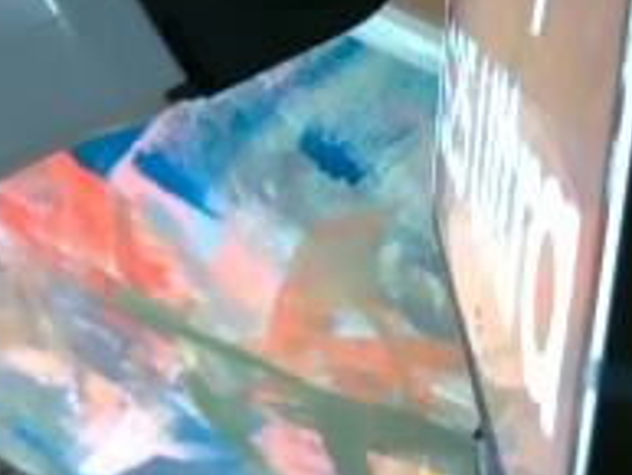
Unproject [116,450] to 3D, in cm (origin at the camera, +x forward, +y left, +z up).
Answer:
(129.6, 23.0, -25.3)

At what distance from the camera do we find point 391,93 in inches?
34.44

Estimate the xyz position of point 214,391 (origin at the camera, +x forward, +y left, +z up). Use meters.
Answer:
(1.175, 0.105, -0.167)

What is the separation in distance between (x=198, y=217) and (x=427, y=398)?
0.29 meters

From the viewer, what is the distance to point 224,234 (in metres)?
1.03

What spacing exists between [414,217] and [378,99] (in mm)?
119

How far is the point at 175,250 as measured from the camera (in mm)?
1057

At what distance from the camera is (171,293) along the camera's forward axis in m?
1.09

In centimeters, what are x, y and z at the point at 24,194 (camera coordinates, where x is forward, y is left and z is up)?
(106.6, 26.4, 3.6)

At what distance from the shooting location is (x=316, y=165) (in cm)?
94.3

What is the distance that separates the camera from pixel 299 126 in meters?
0.92

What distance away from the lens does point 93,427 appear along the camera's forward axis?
1.28 metres

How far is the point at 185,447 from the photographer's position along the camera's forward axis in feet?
4.12

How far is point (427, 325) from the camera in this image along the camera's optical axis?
102.5cm
